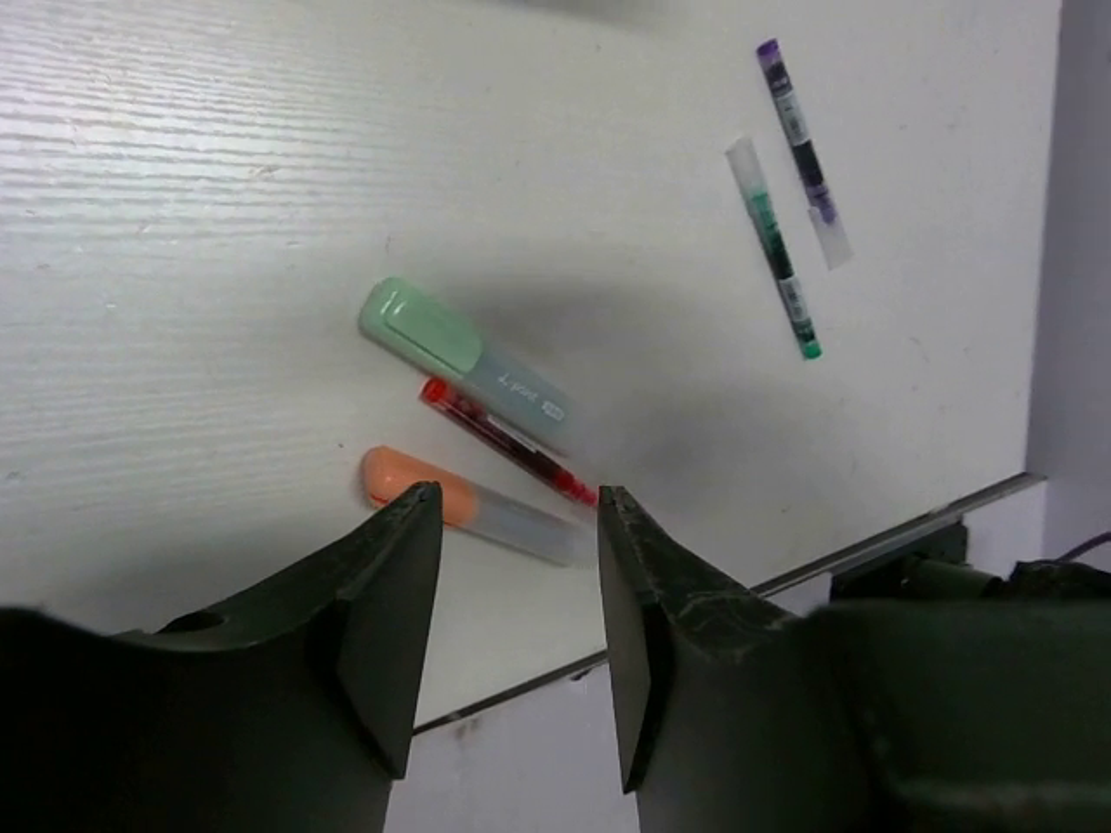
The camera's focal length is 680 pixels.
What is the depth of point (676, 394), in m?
0.36
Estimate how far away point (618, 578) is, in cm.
10.6
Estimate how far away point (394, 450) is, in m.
0.26
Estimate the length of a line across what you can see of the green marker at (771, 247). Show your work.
True span: about 13.8 cm
Opposite edges: (737, 143), (809, 358)
Span in the image = sqrt((809 - 737)^2 + (358 - 143)^2) = 227 px
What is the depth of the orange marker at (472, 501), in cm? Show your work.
True span: about 1.8 cm
Opposite edges: (462, 528), (479, 486)
Span in the image = sqrt((479 - 462)^2 + (528 - 486)^2) = 45 px
Distance = focal length * true span / span in the image = 680 * 1.8 / 45 = 27.2 cm
